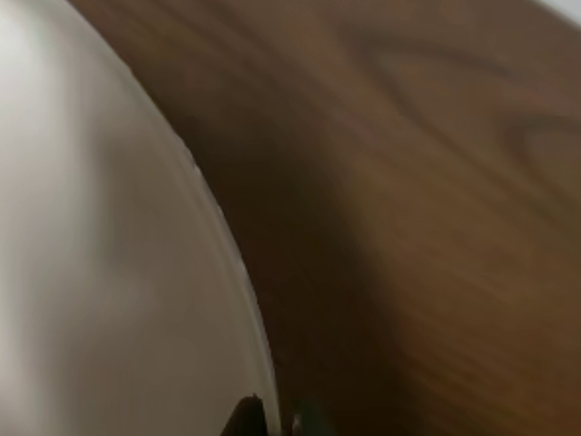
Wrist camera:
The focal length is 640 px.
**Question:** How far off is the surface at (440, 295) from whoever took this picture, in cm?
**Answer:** 27.4 cm

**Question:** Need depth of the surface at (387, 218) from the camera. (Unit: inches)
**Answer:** 10.9 in

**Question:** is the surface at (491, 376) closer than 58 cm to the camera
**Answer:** yep

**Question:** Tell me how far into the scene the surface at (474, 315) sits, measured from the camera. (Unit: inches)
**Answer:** 10.9 in

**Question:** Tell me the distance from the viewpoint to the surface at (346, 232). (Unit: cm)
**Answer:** 26.7 cm

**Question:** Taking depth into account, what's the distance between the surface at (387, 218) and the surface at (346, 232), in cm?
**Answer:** 2.3 cm

